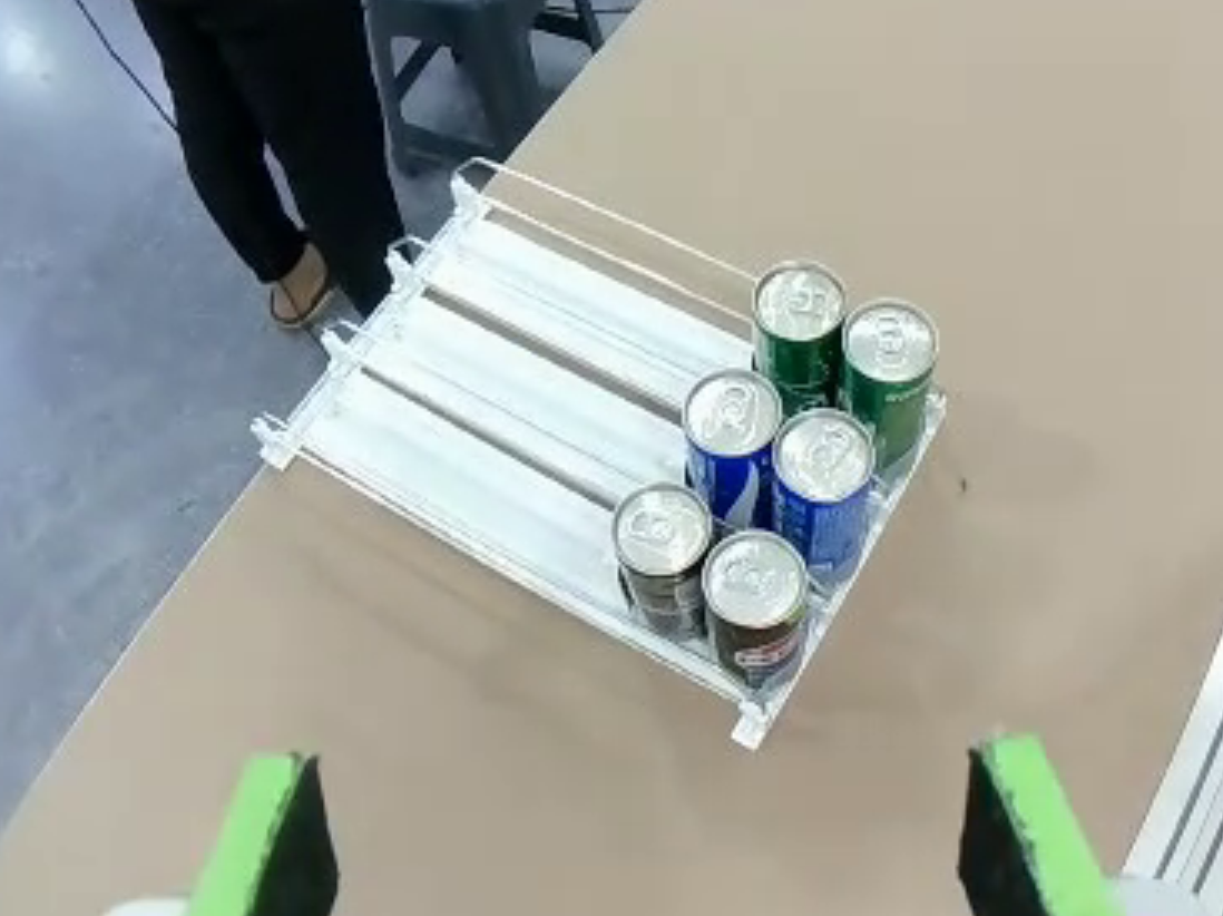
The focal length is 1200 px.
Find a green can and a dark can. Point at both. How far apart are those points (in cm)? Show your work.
Green can: pixel (893, 342), depth ≈ 62.7 cm
Dark can: pixel (753, 569), depth ≈ 58.8 cm
Difference across the image ≈ 13.8 cm
Depth difference = 62.7 - 58.8 = 3.9 cm
Distance = √(difference across the image² + depth difference²) = √(13.8² + 3.9²) = 14.3 cm
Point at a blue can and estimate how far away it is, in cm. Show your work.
Location: (827, 449)
Edges: (776, 496), (867, 496)
Span in the image = 867 - 776 = 91 px
Real span ≈ 4.5 cm
Depth = focal length · real span / span in the image = 1200 · 4.5 / 91 = 59.3 cm
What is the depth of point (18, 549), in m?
1.763
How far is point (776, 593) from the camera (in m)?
0.584
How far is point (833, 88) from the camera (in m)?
0.900
